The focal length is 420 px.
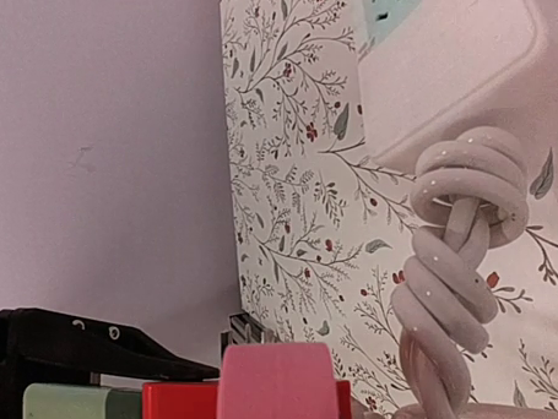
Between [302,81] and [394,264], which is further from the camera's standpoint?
[302,81]

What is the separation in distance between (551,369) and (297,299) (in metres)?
0.296

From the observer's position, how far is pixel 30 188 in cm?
51.7

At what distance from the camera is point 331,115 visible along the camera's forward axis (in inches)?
13.65

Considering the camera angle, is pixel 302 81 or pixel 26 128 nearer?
pixel 302 81

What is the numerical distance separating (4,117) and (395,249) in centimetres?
53.1

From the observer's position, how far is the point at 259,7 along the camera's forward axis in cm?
44.3

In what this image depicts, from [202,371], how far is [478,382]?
0.610ft

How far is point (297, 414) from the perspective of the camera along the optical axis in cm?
7.2

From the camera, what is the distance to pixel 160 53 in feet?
1.900

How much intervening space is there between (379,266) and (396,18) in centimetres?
22.0

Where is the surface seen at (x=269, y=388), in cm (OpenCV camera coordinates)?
(-0.2, 3.5, 7.6)

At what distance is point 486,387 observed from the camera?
225 millimetres

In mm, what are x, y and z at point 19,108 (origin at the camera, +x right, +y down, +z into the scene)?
(-364, -141, 497)

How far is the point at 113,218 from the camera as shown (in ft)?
1.882

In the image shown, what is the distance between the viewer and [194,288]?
2.081 ft

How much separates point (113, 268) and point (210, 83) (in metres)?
0.315

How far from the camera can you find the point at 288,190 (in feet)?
1.432

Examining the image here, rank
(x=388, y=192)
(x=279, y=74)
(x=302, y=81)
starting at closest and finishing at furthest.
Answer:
(x=388, y=192)
(x=302, y=81)
(x=279, y=74)

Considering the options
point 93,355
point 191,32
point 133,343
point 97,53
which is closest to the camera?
point 93,355

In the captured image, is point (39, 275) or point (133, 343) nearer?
point (133, 343)

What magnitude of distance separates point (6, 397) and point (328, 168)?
11.78 inches

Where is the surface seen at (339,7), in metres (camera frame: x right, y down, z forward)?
(0.050, -0.165, 0.314)
